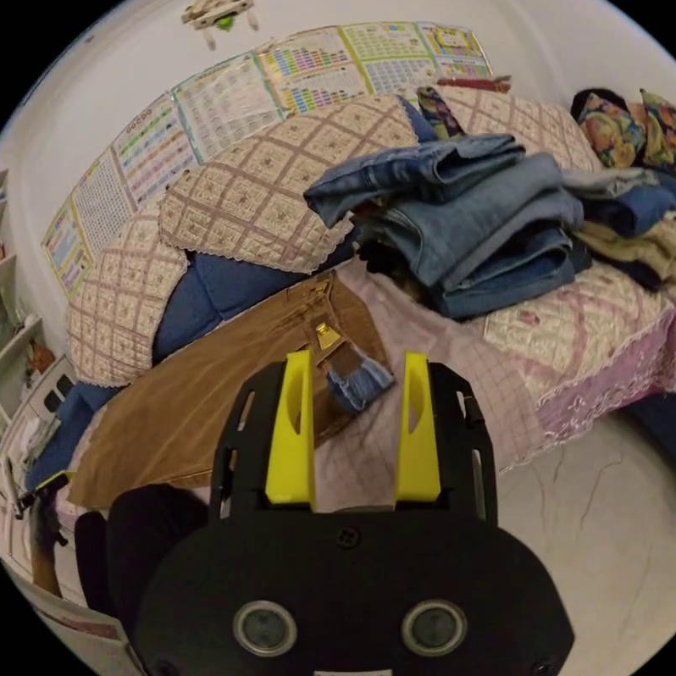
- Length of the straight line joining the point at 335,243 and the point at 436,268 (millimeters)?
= 576
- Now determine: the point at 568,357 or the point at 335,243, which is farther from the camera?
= point at 335,243
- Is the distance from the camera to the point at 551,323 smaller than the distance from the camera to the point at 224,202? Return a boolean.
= True
